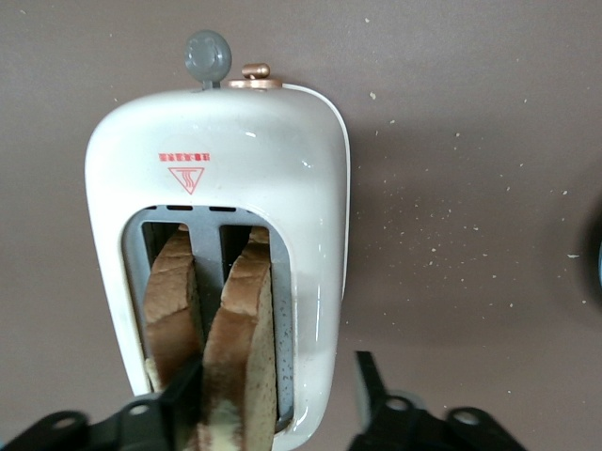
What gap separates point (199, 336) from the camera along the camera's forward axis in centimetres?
16.7

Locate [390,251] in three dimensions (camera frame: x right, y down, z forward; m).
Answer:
(0.081, 0.020, 0.340)

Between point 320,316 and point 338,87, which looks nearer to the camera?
point 320,316

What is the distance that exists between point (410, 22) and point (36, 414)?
2.113ft

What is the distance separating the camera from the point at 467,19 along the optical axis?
26.6cm

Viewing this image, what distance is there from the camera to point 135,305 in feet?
0.66

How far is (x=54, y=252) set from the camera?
1.277ft

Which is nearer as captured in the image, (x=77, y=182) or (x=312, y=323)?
(x=312, y=323)

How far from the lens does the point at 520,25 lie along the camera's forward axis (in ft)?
0.86

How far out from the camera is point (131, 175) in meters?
0.17

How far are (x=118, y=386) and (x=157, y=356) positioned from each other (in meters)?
0.38

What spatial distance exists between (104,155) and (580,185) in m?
0.35

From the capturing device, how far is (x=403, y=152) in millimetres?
306

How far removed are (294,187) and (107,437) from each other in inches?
4.44

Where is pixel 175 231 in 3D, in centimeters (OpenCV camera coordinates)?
(-7.1, 0.1, 20.2)

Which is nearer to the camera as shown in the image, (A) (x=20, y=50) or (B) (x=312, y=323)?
(B) (x=312, y=323)

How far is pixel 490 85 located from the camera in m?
0.28

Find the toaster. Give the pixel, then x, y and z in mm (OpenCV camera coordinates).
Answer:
(221, 264), at (-42, 18, 187)
